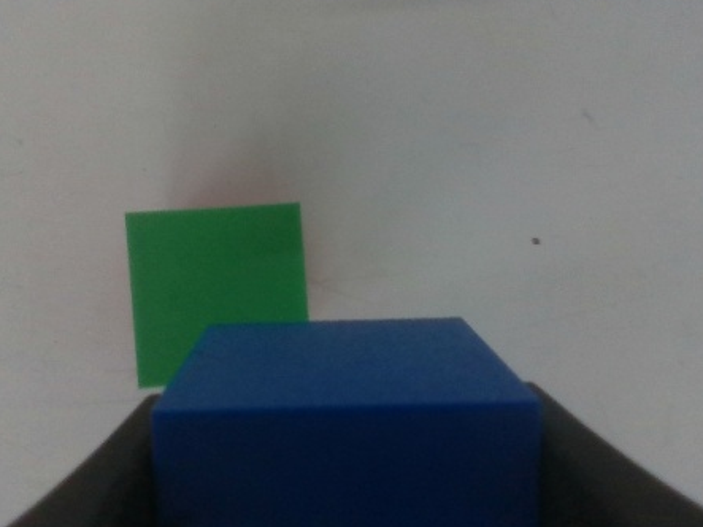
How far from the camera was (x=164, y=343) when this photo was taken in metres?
0.201

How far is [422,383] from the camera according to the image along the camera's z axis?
112mm

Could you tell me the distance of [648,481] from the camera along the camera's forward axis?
0.286 feet

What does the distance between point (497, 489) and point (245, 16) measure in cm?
24.3

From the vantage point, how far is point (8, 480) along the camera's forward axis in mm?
282

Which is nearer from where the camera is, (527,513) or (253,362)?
(527,513)

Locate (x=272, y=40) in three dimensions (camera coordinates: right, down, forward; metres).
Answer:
(-0.033, -0.093, 0.297)

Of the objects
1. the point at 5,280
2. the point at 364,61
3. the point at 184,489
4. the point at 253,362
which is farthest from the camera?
the point at 364,61

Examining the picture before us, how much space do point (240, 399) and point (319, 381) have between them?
1.4 cm

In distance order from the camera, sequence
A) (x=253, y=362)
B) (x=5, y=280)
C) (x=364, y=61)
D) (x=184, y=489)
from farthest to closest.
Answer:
(x=364, y=61)
(x=5, y=280)
(x=253, y=362)
(x=184, y=489)

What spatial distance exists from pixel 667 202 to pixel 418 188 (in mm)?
108

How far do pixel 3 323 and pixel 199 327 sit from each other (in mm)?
122

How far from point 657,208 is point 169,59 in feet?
0.704

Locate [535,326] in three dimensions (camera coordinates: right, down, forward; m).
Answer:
(0.078, 0.027, 0.309)

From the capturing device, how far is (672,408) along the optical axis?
1.026 ft

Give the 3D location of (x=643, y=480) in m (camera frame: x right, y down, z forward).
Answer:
(0.035, 0.026, 0.088)

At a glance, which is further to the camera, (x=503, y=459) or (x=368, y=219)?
(x=368, y=219)

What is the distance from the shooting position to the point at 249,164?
11.63 inches

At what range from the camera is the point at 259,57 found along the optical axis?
296 mm

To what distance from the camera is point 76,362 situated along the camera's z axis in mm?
285

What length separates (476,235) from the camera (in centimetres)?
30.7

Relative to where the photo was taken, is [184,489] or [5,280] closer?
[184,489]

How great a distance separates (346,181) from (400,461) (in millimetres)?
209
